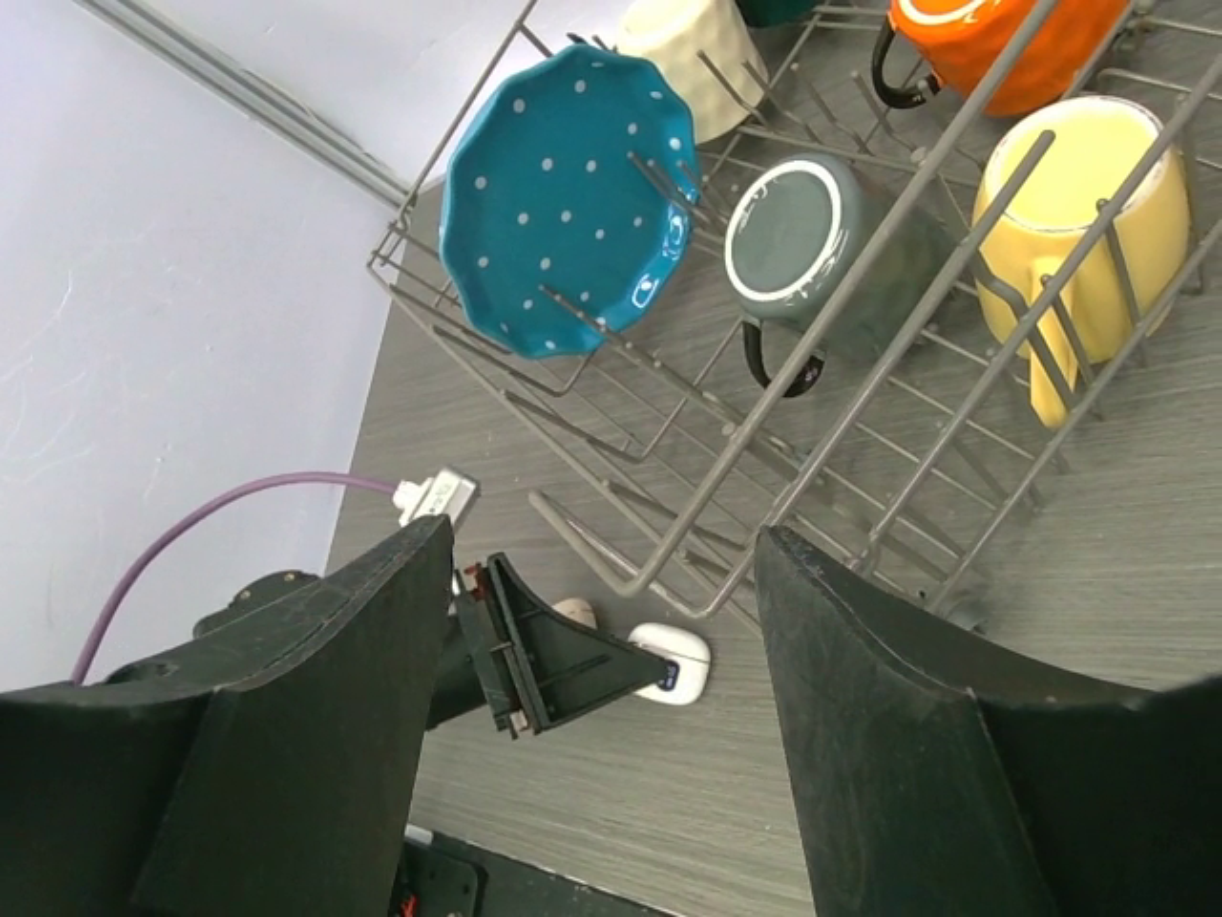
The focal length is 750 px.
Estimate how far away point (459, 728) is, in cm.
59.1
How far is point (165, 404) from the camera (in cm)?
77.0
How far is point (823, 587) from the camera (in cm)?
10.8
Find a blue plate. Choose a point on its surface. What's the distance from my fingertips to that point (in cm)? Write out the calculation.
Where the fingertips would meet: at (600, 548), depth ≈ 14.9 cm
Blue plate: at (548, 205), depth ≈ 46.6 cm
Ahead = object depth - fingertip depth = 46.6 - 14.9 = 31.7 cm
Right of the fingertips ≈ -3.8 cm
Down from the fingertips ≈ -17.5 cm
Total distance = sqrt(ahead^2 + right^2 + down^2) = sqrt(31.7^2 + (-3.8)^2 + (-17.5)^2) = 36.4 cm
